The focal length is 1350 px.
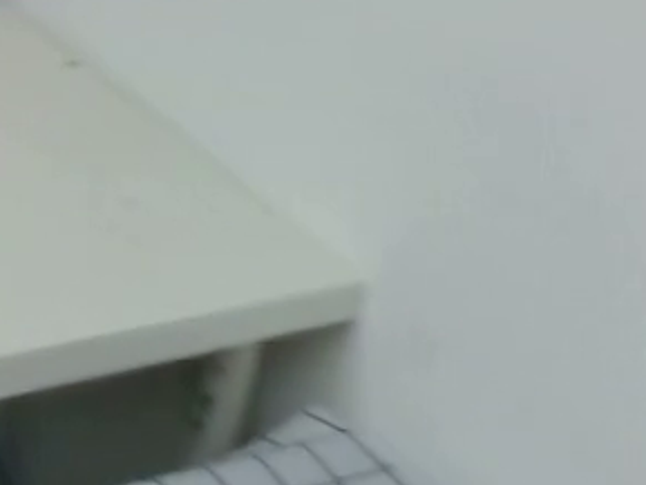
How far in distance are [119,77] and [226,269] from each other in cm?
35.4

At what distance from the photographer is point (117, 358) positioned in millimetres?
888

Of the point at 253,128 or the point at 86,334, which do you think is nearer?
the point at 86,334

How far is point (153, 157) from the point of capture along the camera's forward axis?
3.641 ft

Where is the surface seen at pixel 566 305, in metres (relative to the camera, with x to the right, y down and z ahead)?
(0.148, 0.039, 0.845)

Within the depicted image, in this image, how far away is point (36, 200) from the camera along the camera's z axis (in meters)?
1.010

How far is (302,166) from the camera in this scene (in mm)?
1041

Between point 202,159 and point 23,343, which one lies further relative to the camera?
point 202,159

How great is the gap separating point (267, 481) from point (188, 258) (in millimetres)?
183

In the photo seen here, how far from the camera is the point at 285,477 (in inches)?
34.79

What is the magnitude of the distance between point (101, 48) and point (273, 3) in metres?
0.281

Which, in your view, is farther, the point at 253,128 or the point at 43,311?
the point at 253,128

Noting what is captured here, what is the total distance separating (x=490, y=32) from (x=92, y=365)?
12.92 inches

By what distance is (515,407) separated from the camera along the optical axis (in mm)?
893

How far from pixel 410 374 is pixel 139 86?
413mm

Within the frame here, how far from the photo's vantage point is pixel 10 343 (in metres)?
0.840

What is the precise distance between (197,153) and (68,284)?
0.255 meters

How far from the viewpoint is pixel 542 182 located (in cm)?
84.6

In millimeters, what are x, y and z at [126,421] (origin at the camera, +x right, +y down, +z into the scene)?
(-172, 157, 1172)

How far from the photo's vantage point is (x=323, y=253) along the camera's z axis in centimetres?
101.5

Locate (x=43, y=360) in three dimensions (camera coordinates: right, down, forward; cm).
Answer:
(-17.8, 7.5, 85.1)
